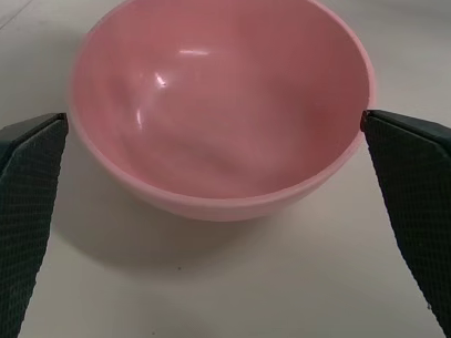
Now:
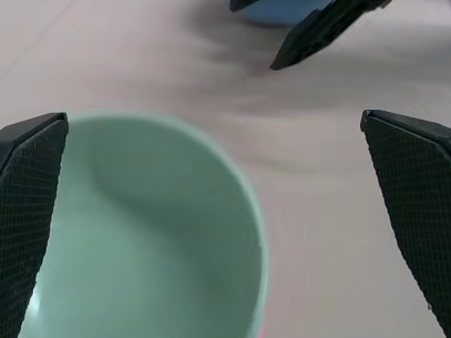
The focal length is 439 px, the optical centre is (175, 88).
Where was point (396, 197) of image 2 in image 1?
on the gripper
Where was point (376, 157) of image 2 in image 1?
on the gripper
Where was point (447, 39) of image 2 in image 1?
out of view
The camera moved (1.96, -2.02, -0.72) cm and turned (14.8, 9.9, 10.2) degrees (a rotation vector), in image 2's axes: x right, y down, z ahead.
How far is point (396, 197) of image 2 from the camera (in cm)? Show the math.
In image 1: it moves with the camera, so can't triangulate
Depth ≈ 8.9 cm
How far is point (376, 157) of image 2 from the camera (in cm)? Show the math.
In image 1: it moves with the camera, so can't triangulate
Depth ≈ 9.8 cm
